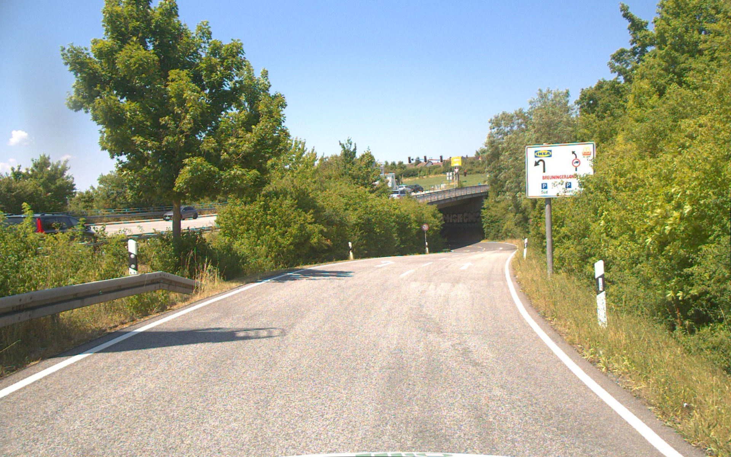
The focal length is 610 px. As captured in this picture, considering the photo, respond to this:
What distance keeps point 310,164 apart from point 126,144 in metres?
20.9

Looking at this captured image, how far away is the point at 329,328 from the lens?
29.3ft

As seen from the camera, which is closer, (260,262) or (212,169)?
(212,169)

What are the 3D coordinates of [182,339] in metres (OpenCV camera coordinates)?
(-2.40, 1.38, 7.77)

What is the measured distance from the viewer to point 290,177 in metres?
35.0

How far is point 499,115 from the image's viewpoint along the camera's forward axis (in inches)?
2156

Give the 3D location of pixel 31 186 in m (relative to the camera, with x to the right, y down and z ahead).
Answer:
(-31.94, -3.41, 57.64)

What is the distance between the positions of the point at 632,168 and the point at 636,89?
39.5 feet

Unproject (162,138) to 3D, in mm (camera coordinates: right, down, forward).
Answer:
(-5854, -2298, 17209)

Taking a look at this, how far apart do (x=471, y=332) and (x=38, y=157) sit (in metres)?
60.5

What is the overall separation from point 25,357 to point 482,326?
606cm

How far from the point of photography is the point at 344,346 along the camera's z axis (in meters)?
7.64

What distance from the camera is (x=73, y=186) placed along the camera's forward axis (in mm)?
59224

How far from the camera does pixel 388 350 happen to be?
24.8ft

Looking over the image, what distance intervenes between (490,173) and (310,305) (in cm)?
4608

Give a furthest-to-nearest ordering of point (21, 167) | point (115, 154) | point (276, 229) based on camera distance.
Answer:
point (21, 167)
point (276, 229)
point (115, 154)

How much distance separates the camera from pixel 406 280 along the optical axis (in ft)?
55.3

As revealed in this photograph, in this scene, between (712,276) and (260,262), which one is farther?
(260,262)

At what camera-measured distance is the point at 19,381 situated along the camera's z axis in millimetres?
5549

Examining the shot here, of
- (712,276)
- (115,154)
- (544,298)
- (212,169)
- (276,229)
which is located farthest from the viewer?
(276,229)

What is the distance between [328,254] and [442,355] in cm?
2096

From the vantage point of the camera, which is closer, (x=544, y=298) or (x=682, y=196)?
(x=682, y=196)

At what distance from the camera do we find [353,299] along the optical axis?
1226cm
